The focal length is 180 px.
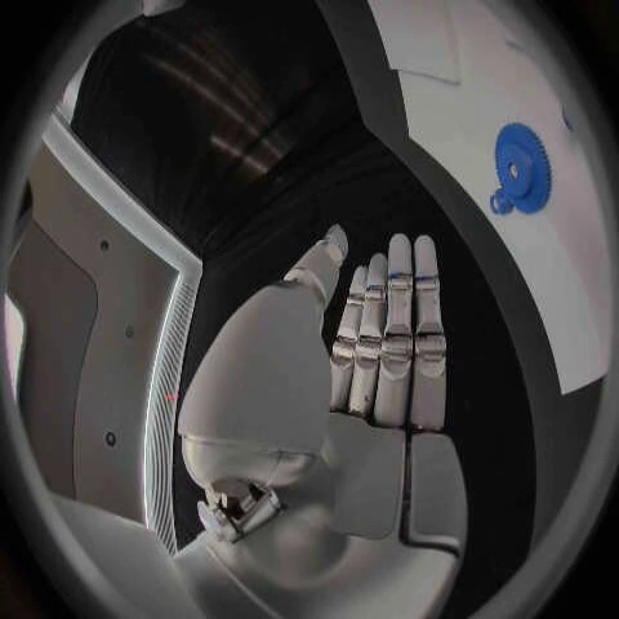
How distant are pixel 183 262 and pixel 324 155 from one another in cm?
144.2

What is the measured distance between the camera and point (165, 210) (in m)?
1.081

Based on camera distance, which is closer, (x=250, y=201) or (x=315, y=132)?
(x=315, y=132)

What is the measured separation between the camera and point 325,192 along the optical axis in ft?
3.119

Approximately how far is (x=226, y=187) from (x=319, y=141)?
28.88 inches

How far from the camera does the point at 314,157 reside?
1012mm

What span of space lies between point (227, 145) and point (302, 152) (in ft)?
1.648

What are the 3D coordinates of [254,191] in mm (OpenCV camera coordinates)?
(-448, -733, 1176)

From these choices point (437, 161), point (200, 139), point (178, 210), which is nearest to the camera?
point (437, 161)

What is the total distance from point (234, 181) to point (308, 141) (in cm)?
58.9

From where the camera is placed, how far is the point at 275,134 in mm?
866

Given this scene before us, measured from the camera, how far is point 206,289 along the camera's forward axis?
55.03 inches

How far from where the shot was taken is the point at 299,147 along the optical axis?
95.8 centimetres

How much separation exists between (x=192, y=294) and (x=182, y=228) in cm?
51.5

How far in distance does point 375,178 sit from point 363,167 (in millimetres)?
137

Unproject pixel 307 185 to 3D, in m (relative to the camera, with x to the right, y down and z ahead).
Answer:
(-0.036, -0.687, 1.072)

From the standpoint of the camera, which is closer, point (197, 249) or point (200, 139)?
point (200, 139)

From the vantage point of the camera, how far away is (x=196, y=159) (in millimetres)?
859

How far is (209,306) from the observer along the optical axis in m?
1.273

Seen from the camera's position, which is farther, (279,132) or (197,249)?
(197,249)

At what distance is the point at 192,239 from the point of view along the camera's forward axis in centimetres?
141.1

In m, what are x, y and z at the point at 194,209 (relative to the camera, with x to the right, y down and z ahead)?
(-1.003, -0.681, 1.170)

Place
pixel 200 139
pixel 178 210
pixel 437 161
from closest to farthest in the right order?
pixel 437 161 < pixel 200 139 < pixel 178 210
